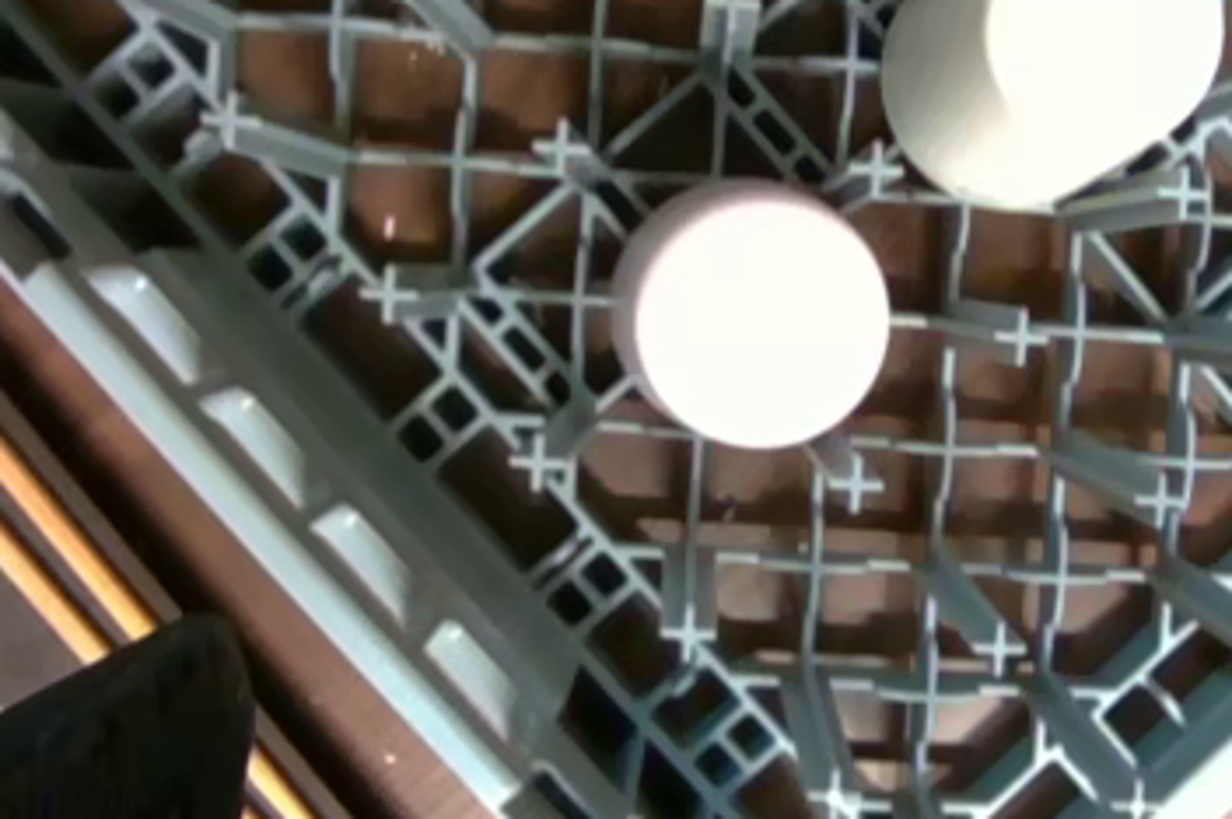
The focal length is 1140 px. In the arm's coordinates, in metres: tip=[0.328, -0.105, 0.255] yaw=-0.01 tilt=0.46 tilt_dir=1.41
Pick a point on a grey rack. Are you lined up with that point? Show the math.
Grey rack: at (295, 1)
Where the gripper would land: (728, 428)
Offset right in the image ≈ -0.133 m
Offset up in the image ≈ 0.131 m
Image right, in the arm's axes = (cos(yaw), sin(yaw)) = (cos(-0.01), sin(-0.01)) = (1.000, -0.010)
Image up, in the arm's axes = (-sin(yaw), cos(yaw)) = (0.010, 1.000)
Move = offset right · image right + offset up · image up = -0.133 · (1.000, -0.010) + 0.131 · (0.010, 1.000) = (-0.132, 0.132) m
Target = tip + move = (0.328, -0.105) + (-0.132, 0.132) = (0.196, 0.027) m
Distance to move = √((-0.132)² + 0.132²) = 0.187 m
Lined up (within 0.02 m)? 0.187 ≥ 0.02, so no
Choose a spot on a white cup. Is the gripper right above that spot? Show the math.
White cup: at (1058, 36)
Where the gripper would land: (728, 428)
Offset right in the image ≈ 0.072 m
Offset up in the image ≈ 0.098 m
Image right, in the arm's axes = (cos(yaw), sin(yaw)) = (cos(-0.01), sin(-0.01)) = (1.000, -0.010)
Image up, in the arm's axes = (-sin(yaw), cos(yaw)) = (0.010, 1.000)
Move = offset right · image right + offset up · image up = 0.072 · (1.000, -0.010) + 0.098 · (0.010, 1.000) = (0.073, 0.097) m
Target = tip + move = (0.328, -0.105) + (0.073, 0.097) = (0.401, -0.008) m
Distance to move = √(0.073² + 0.097²) = 0.121 m
Lined up (within 0.02 m)? 0.121 ≥ 0.02, so no
